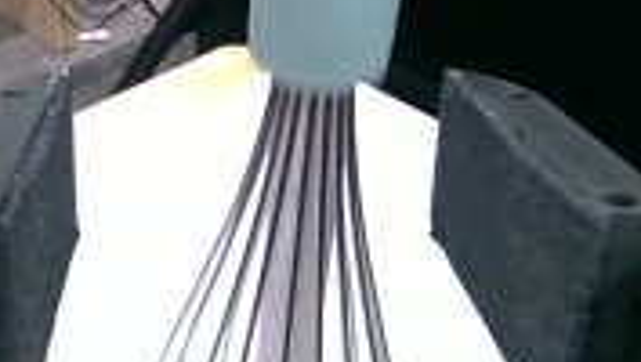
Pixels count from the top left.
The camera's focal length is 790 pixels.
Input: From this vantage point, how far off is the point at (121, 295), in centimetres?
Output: 43.6 centimetres
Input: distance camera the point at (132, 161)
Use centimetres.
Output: 52.7 centimetres
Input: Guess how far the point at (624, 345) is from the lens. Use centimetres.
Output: 8.5 centimetres
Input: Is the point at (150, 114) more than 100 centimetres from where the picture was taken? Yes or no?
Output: no
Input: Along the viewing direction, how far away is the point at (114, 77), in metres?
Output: 1.720 metres
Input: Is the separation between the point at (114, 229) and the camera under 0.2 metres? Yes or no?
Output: no
